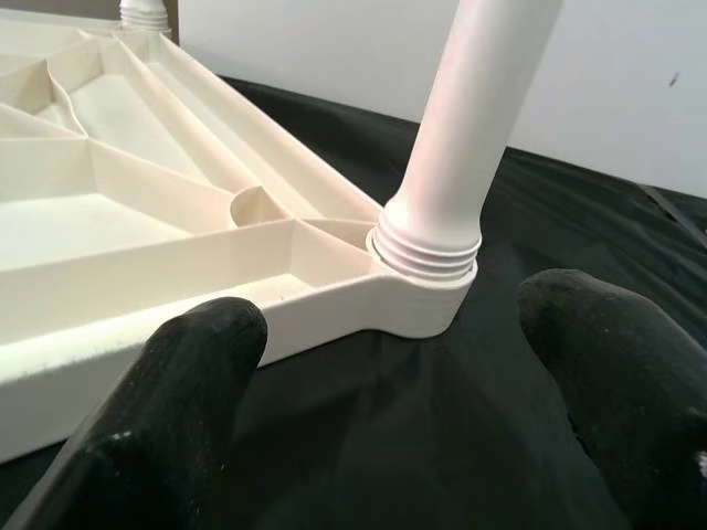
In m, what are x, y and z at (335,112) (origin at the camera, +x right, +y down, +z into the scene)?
(-0.023, -0.158, 0.490)

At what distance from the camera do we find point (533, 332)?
95 mm

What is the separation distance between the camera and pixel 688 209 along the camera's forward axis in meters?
0.449

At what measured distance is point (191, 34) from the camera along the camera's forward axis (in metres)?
0.481

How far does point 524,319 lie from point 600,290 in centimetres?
2.0

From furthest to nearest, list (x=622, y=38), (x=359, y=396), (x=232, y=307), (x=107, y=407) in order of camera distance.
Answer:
(x=622, y=38) → (x=359, y=396) → (x=232, y=307) → (x=107, y=407)

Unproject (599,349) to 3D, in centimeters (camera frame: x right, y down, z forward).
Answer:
(3.9, 1.5, 7.3)

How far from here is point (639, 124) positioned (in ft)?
1.472

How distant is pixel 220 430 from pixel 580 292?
69 millimetres

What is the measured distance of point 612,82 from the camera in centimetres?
43.6

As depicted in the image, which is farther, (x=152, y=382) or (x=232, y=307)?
(x=232, y=307)

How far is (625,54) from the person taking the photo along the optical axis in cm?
42.4

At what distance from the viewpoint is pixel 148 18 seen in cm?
43.9

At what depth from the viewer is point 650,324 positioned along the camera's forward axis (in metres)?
0.070

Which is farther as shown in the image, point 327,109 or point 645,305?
point 327,109

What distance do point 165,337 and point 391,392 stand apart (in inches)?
4.73

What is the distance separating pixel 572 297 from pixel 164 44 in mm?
471

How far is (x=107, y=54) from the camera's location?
40.4 cm

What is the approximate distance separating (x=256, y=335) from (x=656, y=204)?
1.551 ft

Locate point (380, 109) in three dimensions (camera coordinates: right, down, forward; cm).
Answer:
(2.7, -16.5, 50.4)

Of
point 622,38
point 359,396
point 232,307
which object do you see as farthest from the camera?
point 622,38

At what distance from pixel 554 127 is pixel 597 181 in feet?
0.233
